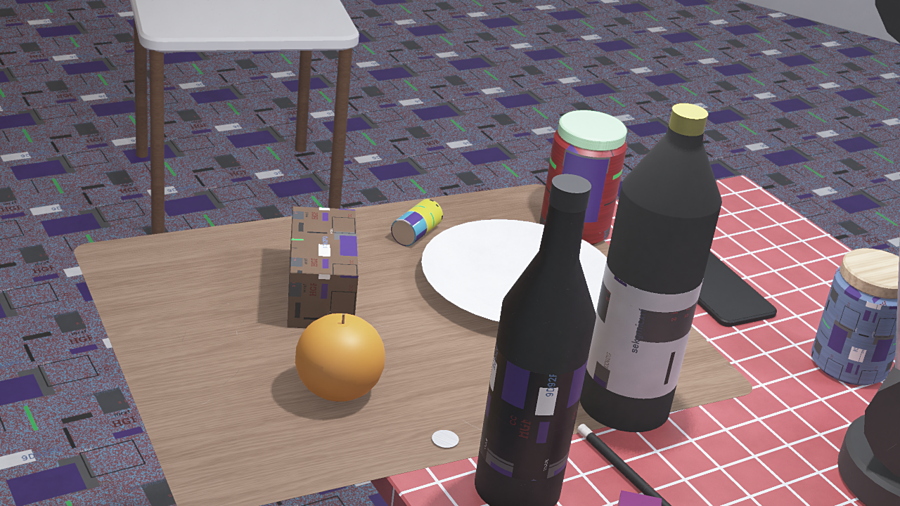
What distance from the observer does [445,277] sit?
1.387m

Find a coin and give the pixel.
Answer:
(445, 439)

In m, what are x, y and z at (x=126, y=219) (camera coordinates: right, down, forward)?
(-0.702, -0.072, 2.808)

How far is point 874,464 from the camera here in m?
1.154

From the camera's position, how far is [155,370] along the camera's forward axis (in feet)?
3.984

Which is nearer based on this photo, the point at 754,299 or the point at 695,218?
the point at 695,218

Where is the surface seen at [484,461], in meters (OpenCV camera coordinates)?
(0.029, 0.176, 1.095)

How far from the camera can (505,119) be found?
345.4 centimetres

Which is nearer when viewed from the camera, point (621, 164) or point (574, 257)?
point (574, 257)

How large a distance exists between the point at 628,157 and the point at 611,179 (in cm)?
191.3

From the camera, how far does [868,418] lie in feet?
3.700

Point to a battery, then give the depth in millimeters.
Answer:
(416, 222), 1445 millimeters

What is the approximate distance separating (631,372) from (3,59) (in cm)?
270.3

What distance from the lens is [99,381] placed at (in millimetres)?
2321

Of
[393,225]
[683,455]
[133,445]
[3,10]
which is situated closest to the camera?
[683,455]

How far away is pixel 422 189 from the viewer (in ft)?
10.078

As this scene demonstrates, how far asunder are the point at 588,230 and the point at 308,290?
1.209ft

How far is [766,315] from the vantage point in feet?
4.599

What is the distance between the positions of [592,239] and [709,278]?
140mm
